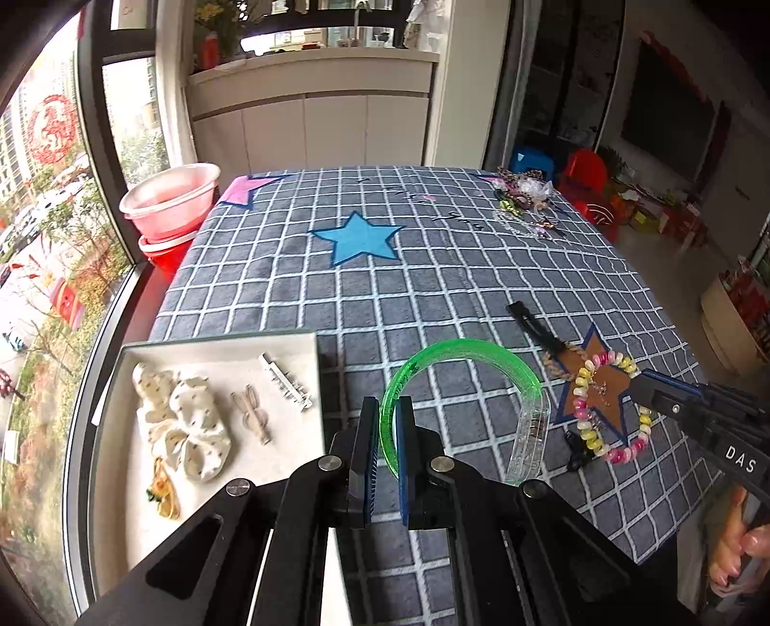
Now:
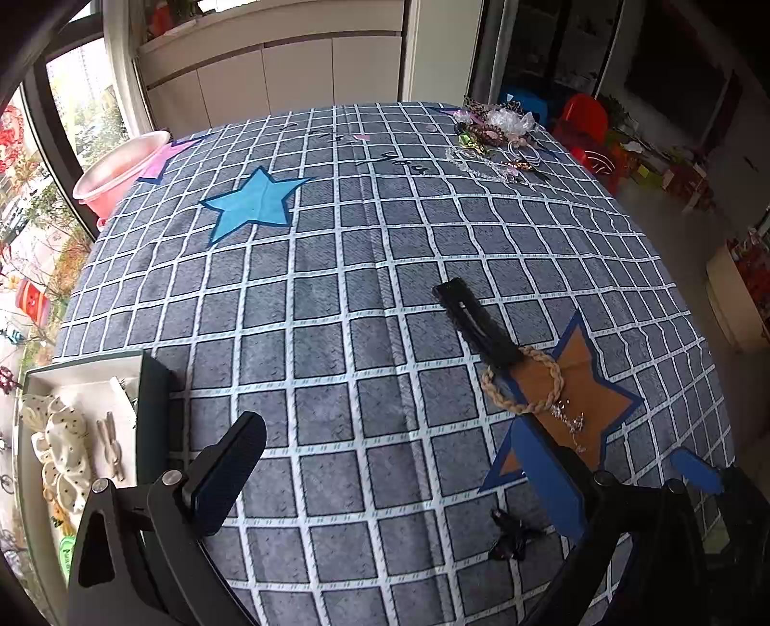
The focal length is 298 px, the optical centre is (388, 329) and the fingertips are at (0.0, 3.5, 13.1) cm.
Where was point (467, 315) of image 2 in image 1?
[528, 323]
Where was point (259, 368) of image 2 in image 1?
[402, 350]
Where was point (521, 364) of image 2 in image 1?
[562, 352]
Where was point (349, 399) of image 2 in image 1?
[469, 370]
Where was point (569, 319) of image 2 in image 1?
[588, 328]
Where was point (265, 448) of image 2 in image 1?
[416, 402]
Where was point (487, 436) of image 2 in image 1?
[551, 392]
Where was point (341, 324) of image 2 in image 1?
[454, 325]
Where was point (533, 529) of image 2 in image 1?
[590, 452]
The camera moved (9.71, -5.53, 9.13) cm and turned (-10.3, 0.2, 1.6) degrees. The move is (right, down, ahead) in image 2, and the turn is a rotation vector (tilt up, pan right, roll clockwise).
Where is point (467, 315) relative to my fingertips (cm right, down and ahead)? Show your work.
Same point in image 1: (528, 323)
Lens distortion: too large to triangulate
Depth ≈ 20.5 cm
Right of the camera ≈ 5.6 cm
Down from the camera ≈ -1.0 cm
From the fingertips = (right, down, depth) - fingertips = (5.6, -1.0, 20.5) - (0.0, 3.5, 13.1) = (5.6, -4.5, 7.4) cm
Is that point where the fingertips would close? no
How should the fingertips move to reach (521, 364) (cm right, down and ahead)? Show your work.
Same point in image 1: (562, 352)
Lens distortion: large, but it has little effect on this depth
Without the rotation = (562, 352) rotated by (10.3, -0.2, -1.6) degrees = (561, 293)
Disparity in y = 293 - 364 = -71 px
Pixels from centre = 293 - 329 = -36 px
Depth = (focal length × move down - pixels from centre × move ahead) / disparity = (298 × (-5.53) - (-36) × 9.13) / (-71) = (-1647.94 - (-328.68)) / (-71) = -1319.26 / (-71) = 18.6 cm
Right of the camera ≈ 9.0 cm
Down from the camera ≈ 2.4 cm
From the fingertips = (right, down, depth) - fingertips = (9.0, 2.4, 18.6) - (0.0, 3.5, 13.1) = (9.0, -1.1, 5.5) cm
Is that point where the fingertips would close? no
